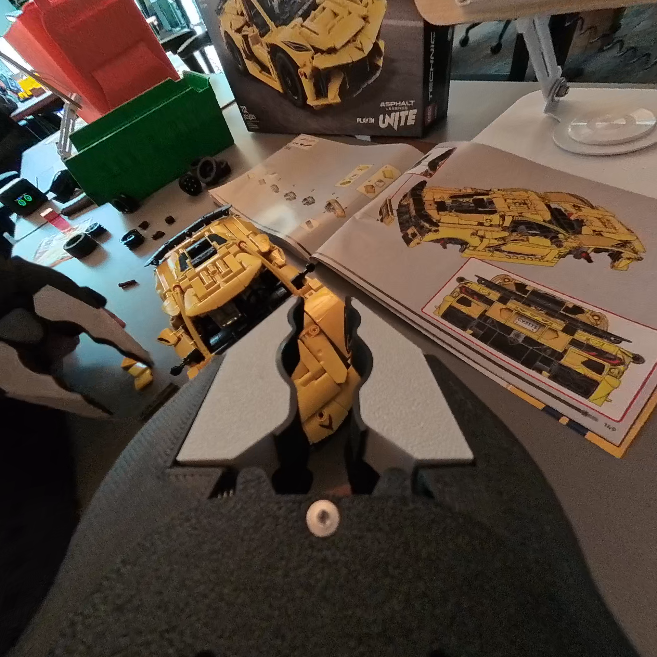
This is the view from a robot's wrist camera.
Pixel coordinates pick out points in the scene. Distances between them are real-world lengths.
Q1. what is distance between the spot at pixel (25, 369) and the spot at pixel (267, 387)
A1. Approx. 23.9 centimetres

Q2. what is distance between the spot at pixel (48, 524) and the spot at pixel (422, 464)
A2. Approx. 28.9 centimetres

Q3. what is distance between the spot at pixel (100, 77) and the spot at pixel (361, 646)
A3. Approx. 123.7 centimetres

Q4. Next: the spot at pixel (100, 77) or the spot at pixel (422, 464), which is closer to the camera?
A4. The spot at pixel (422, 464)

